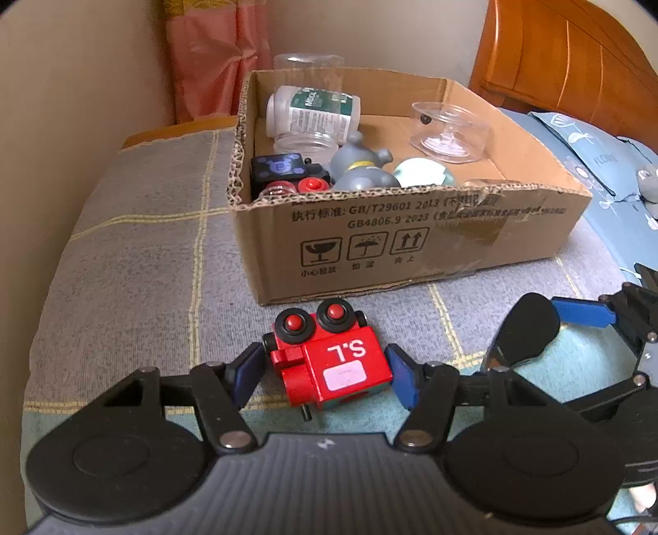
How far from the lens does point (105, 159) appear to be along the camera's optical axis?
336 mm

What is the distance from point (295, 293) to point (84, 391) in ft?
0.48

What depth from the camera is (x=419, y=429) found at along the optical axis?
0.06 metres

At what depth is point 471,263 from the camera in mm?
189

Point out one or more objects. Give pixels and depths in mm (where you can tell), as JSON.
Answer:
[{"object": "white bottle", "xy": [312, 111], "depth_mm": 236}, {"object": "clear dish", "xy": [450, 131]}, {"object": "pale ball", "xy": [419, 173], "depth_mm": 211}, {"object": "black toy car", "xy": [283, 168], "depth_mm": 189}, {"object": "wooden headboard", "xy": [575, 61]}, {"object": "red toy block", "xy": [333, 366], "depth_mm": 128}]

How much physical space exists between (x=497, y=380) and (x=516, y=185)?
115 mm

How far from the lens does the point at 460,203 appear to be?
5.60 inches

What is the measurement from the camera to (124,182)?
0.25 meters

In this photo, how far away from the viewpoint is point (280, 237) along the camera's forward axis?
135 millimetres

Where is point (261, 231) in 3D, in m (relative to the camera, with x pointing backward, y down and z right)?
(-0.129, -0.019, -0.028)

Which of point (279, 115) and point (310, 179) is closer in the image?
point (310, 179)

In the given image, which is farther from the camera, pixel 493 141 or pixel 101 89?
pixel 101 89

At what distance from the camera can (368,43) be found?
2.500ft

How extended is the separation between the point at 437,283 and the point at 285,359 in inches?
4.71

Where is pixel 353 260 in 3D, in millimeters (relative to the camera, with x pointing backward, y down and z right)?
(-161, -9, 15)

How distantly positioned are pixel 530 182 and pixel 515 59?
836 mm

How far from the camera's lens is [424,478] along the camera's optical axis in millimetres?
47

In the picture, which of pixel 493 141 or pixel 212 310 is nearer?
pixel 212 310
